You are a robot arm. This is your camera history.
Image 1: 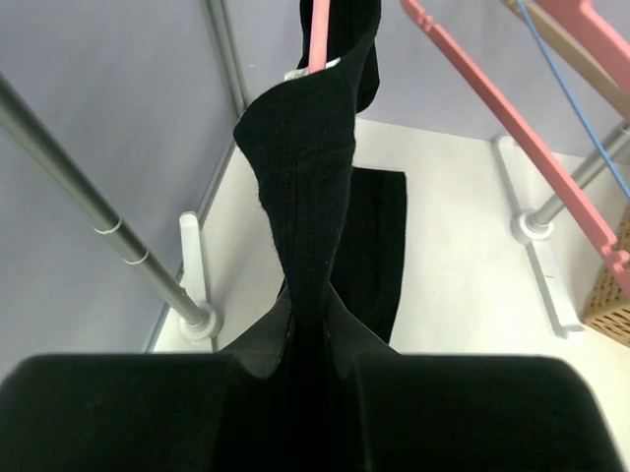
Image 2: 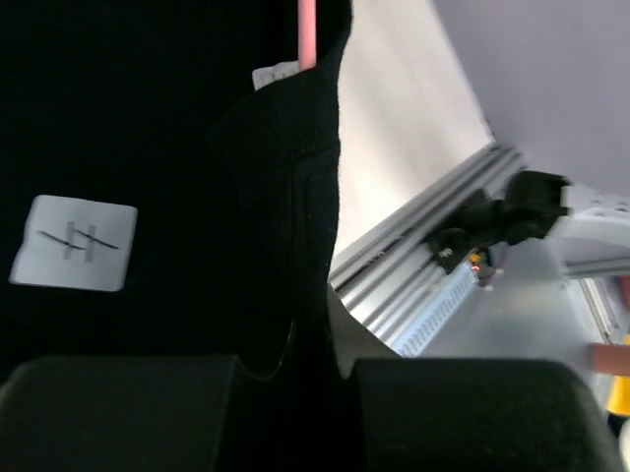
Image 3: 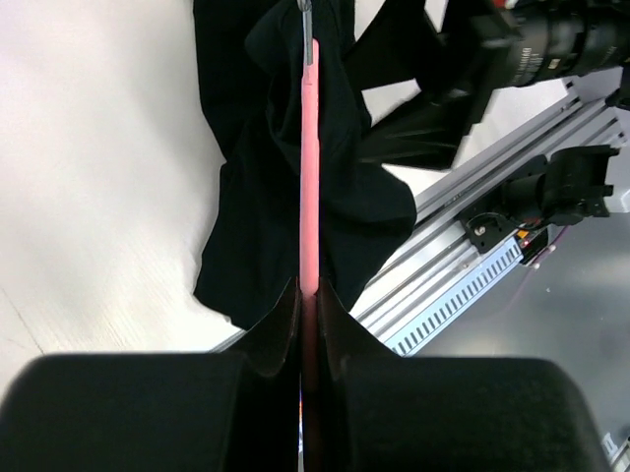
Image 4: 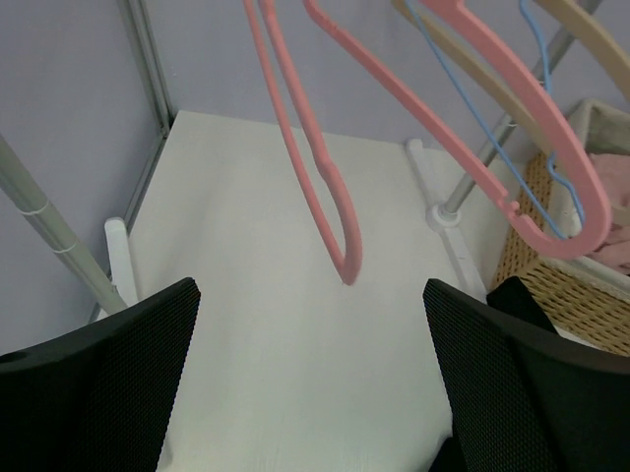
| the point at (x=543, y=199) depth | 64 cm |
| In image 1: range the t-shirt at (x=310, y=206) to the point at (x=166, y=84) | 50 cm |
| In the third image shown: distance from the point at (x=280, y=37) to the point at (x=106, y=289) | 30 cm |
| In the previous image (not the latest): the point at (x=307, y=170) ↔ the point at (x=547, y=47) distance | 19 cm |
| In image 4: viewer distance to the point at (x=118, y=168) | 64 cm |
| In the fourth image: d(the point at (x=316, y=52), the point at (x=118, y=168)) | 39 cm |
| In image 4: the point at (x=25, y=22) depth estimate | 39 cm |
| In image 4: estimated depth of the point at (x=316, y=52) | 65 cm |
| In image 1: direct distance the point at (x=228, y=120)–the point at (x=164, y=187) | 25 cm |
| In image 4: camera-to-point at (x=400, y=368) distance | 57 cm |
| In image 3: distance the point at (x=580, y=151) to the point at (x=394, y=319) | 30 cm |
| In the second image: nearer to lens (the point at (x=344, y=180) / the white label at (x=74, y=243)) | The white label at (x=74, y=243) |
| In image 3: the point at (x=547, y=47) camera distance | 23 cm |
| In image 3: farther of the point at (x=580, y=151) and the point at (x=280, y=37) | The point at (x=580, y=151) |
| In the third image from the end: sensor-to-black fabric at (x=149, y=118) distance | 33 cm |
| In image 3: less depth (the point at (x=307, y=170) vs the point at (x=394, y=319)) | The point at (x=307, y=170) |
